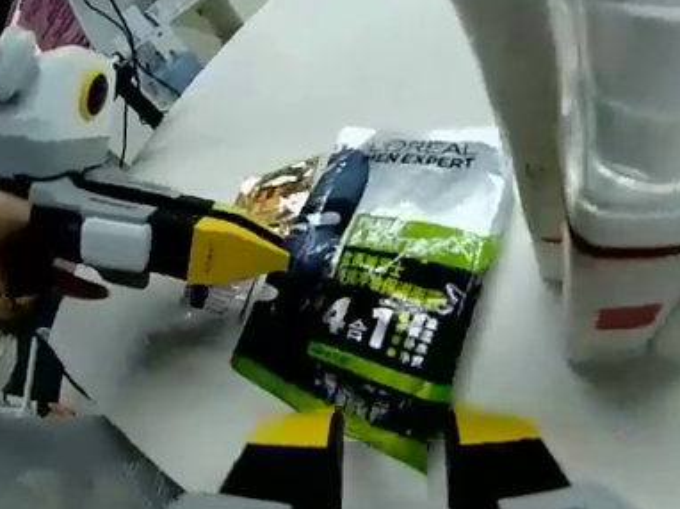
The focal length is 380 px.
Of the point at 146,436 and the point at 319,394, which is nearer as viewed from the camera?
the point at 319,394

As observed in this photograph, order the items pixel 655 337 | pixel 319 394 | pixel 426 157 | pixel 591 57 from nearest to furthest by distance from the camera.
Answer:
pixel 591 57 → pixel 655 337 → pixel 319 394 → pixel 426 157

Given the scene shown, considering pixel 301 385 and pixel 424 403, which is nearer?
pixel 424 403

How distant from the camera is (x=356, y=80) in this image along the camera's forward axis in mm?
267

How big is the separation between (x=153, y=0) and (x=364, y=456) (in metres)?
4.421

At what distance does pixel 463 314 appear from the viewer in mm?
130

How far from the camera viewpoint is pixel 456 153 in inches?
6.40

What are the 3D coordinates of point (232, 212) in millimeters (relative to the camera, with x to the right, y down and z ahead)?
(-59, -22, 198)

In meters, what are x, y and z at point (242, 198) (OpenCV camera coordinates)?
(-0.069, -0.038, 0.255)

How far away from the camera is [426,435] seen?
11.8cm

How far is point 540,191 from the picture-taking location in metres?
0.083

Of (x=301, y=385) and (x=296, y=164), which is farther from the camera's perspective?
(x=296, y=164)

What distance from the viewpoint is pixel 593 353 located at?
3.46 inches

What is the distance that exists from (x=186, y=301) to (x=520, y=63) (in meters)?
0.233

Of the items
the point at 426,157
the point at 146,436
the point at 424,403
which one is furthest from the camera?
the point at 146,436

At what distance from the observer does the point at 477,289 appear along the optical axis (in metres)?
0.132

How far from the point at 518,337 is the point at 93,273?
42.3cm

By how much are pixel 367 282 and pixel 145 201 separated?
0.132m

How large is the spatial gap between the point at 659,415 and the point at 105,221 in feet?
0.706

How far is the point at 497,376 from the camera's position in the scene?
0.117m

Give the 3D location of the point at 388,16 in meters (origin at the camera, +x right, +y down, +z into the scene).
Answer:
(0.041, -0.233, 0.313)

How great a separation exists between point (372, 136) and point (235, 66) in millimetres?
361

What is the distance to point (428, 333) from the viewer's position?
133 millimetres
